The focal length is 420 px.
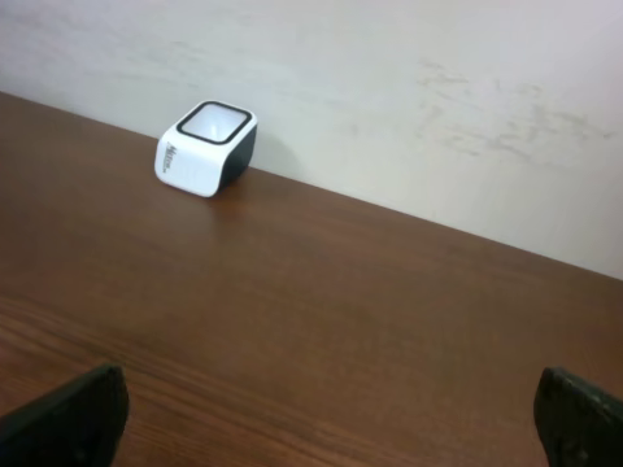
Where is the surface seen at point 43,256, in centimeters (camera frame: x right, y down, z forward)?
(-23.4, 2.0, 37.7)

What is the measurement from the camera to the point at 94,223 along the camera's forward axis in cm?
43.6

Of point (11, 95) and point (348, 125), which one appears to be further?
point (11, 95)

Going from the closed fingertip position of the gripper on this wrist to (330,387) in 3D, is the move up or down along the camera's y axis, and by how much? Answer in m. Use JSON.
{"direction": "down", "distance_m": 0.081}

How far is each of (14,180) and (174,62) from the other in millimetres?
268

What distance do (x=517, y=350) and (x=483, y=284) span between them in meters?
0.109

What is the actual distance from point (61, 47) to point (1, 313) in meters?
0.499

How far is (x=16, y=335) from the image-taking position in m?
0.299

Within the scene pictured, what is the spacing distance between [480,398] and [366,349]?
0.100m

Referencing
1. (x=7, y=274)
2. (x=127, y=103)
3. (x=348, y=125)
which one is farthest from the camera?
(x=127, y=103)

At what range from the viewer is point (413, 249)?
53.5 cm

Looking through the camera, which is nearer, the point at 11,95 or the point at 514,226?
the point at 514,226

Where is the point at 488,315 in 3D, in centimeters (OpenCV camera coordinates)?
(19.0, 8.8, 44.2)

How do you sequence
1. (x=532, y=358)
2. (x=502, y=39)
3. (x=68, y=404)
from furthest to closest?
(x=502, y=39), (x=532, y=358), (x=68, y=404)

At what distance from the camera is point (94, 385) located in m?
0.084

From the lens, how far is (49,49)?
2.140ft

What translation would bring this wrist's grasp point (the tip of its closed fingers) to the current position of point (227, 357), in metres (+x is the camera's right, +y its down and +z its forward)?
(-0.067, 0.059, 0.226)

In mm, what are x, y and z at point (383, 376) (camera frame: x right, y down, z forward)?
(58, 115, 335)

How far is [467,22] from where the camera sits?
0.496m

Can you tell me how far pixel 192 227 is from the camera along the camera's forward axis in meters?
0.469

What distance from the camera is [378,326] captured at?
389mm

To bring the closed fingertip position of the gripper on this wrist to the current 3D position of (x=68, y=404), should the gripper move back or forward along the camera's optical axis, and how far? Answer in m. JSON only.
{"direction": "back", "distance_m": 0.019}

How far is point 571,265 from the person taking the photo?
595 millimetres

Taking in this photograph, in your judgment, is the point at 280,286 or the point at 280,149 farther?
the point at 280,149

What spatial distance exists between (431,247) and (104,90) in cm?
54.5

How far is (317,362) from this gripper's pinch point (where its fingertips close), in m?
0.249

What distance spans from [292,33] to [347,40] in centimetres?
7.4
